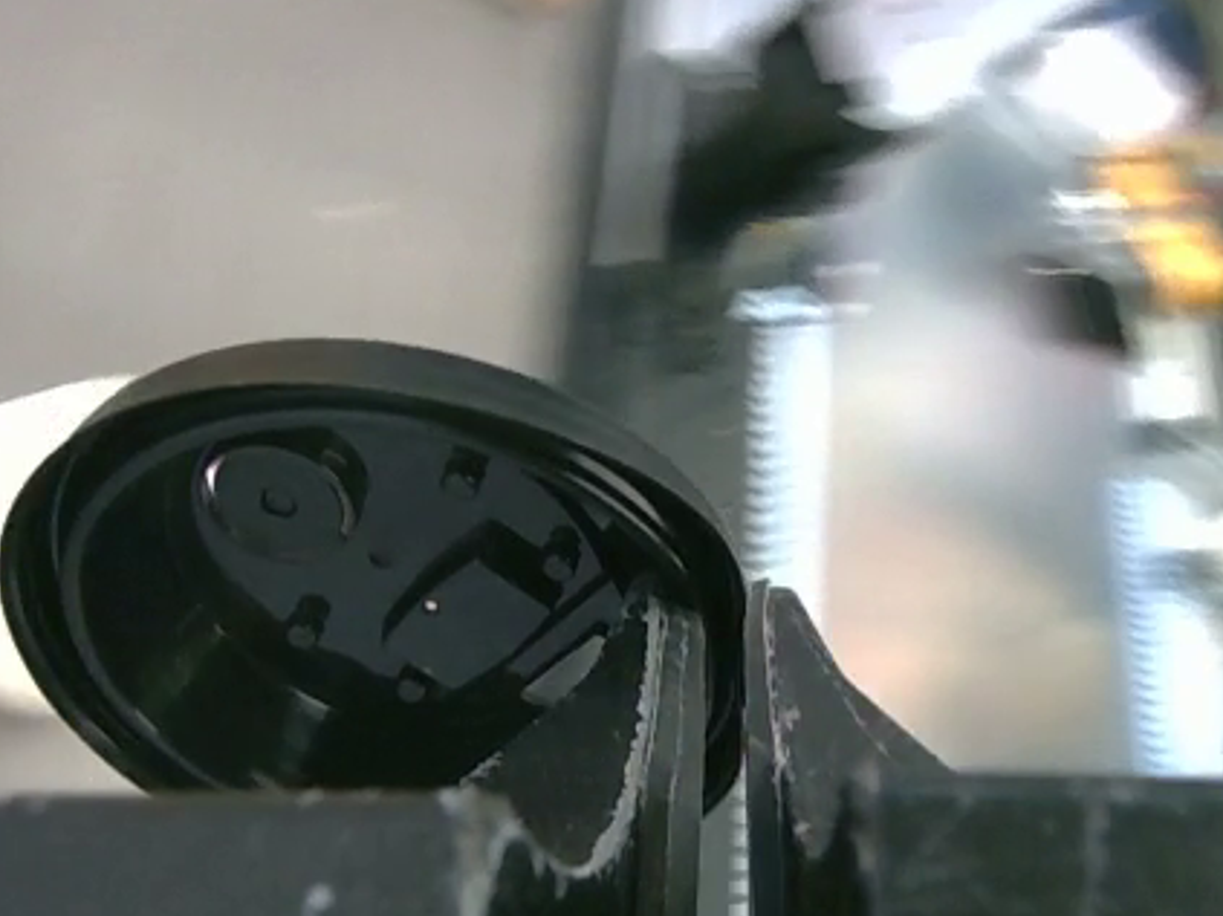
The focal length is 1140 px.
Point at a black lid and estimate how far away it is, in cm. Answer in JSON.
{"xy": [307, 567], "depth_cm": 15.5}
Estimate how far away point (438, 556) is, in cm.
15.4
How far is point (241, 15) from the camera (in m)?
0.495
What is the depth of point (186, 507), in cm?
14.7
